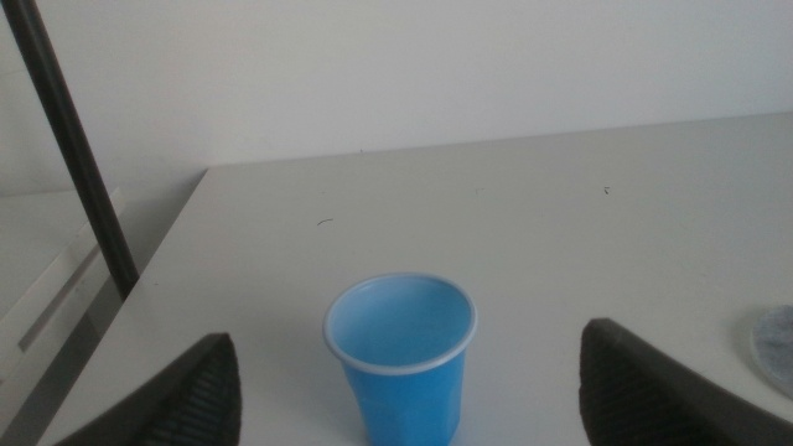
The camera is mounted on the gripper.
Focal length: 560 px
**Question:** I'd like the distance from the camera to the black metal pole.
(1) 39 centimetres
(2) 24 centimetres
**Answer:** (1) 39 centimetres

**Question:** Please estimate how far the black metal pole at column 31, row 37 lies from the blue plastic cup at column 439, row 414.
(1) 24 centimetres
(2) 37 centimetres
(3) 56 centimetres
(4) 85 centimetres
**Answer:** (2) 37 centimetres

